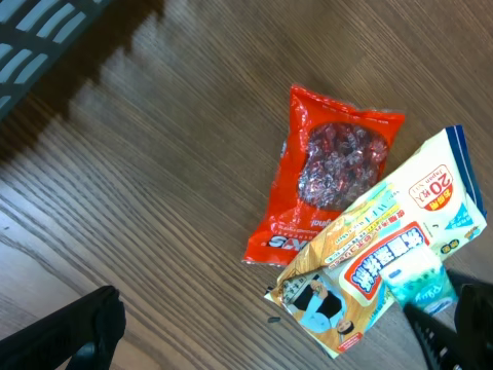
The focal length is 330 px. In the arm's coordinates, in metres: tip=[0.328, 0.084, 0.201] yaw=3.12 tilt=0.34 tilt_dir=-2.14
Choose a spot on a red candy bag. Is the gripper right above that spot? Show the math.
Red candy bag: at (341, 138)
Spot straight below the gripper: (246, 184)
Offset right in the image ≈ 0.077 m
Offset up in the image ≈ 0.043 m
Image right, in the arm's axes = (cos(yaw), sin(yaw)) = (cos(3.12), sin(3.12)) = (-1.000, 0.022)
Image up, in the arm's axes = (-sin(yaw), cos(yaw)) = (-0.022, -1.000)
Move = offset right × image right + offset up × image up = 0.077 × (-1.000, 0.022) + 0.043 × (-0.022, -1.000) = (-0.078, -0.041) m
Target = tip + move = (0.328, 0.084) + (-0.078, -0.041) = (0.250, 0.043) m
Length of the move = √((-0.078)² + (-0.041)²) = 0.088 m
Lined up (within 0.02 m)? 0.088 ≥ 0.02, so no
